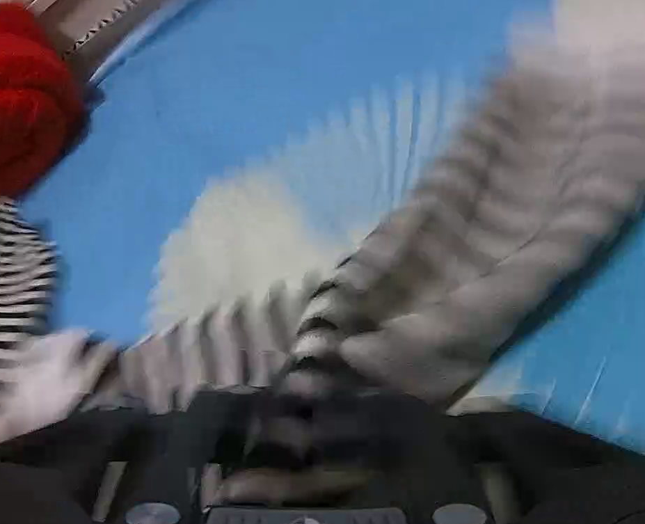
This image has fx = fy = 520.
**how far is the blue bedspread near (x=383, y=21) from pixel (x=284, y=104) in real life
Report lengths in m.**
0.104 m

**Tell which is farther away: pixel (x=124, y=314) or the blue bedspread near (x=383, y=21).**
the blue bedspread near (x=383, y=21)

**Which is closer to where the photo was taken from, pixel (x=284, y=104) or pixel (x=438, y=425)?**
pixel (x=438, y=425)

**Say the depth of pixel (x=495, y=357). Report lengths in m.**
0.164 m

